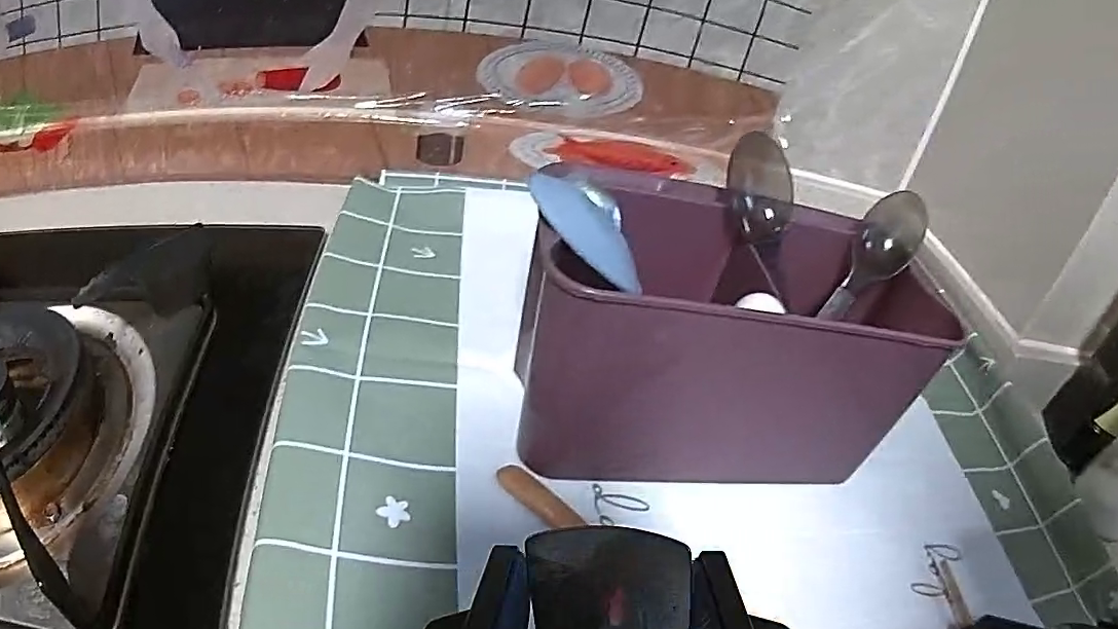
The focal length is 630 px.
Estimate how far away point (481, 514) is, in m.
0.258
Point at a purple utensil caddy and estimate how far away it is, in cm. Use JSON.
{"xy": [707, 395], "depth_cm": 25.0}
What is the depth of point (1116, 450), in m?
0.332
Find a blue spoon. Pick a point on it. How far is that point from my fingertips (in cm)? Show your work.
Where the fingertips would meet: pixel (605, 565), depth ≈ 13.1 cm
Blue spoon: pixel (589, 225), depth ≈ 22.7 cm
Forward = object depth − fingertip depth = 22.7 − 13.1 = 9.6 cm
Right of the fingertips ≈ -0.6 cm
Down from the fingertips ≈ -9.9 cm
Total distance = √(forward² + right² + down²) = √(9.6² + (-0.6)² + (-9.9)²) = 13.8 cm
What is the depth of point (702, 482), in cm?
29.7
